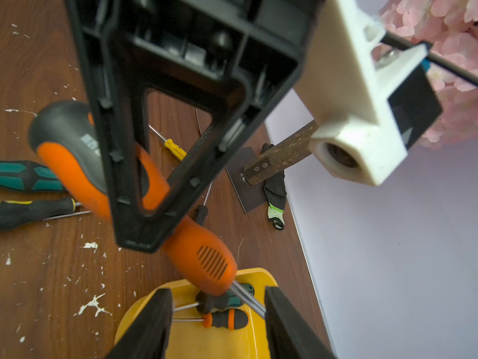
| L/R of the teal-and-black screwdriver seen at (23, 176) w.r.t. gripper | Left. |
| approach-axis distance from the fingertips to the short black screwdriver seen at (232, 319) | 11.9 centimetres. |
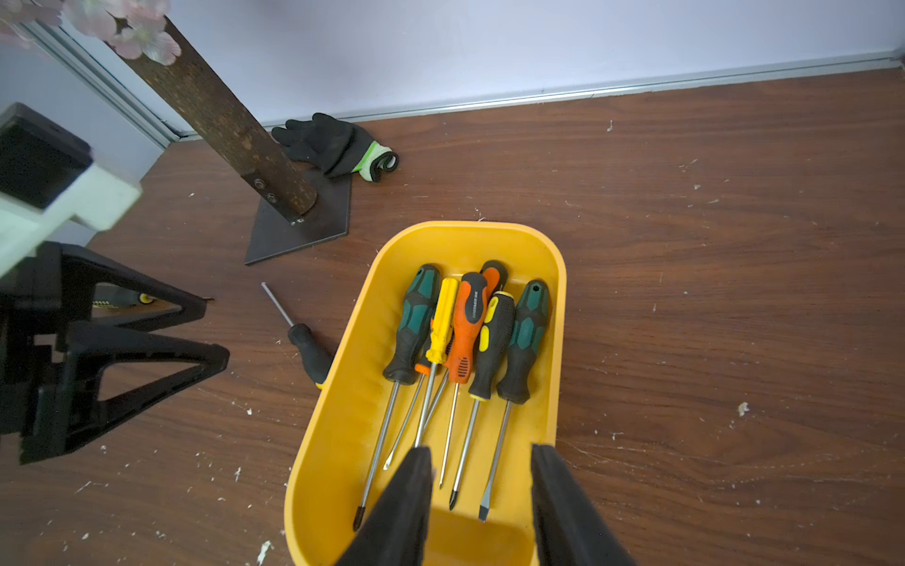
| L/R of the dark base plate seen at (278, 238) w.r.t. gripper | Left. |
| approach-axis distance from the fingertips to the dark base plate seen at (278, 238) | 35.3 centimetres. |
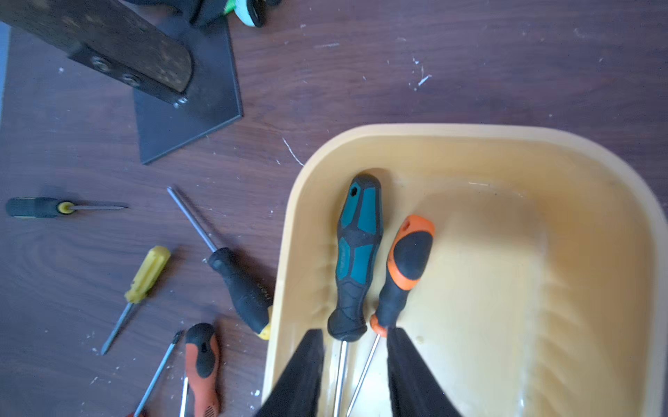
| L/R of the orange-and-black screwdriver seen at (411, 245) w.r.t. gripper | Right. |
| approach-axis distance from the fingertips to the teal-and-black screwdriver seen at (360, 220) | 7.2 centimetres. |
